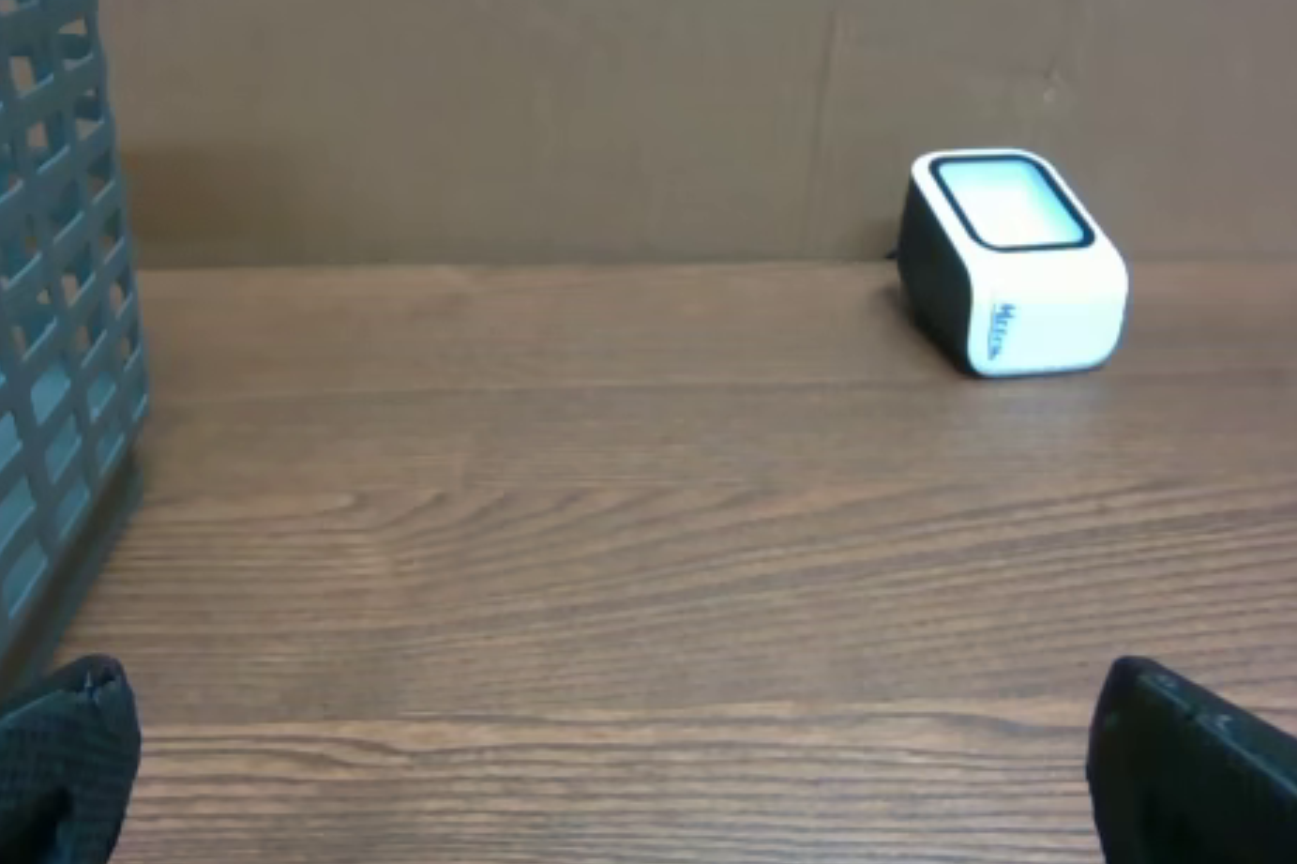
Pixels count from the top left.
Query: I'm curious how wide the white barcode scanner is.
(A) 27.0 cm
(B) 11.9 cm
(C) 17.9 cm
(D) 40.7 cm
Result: (B) 11.9 cm
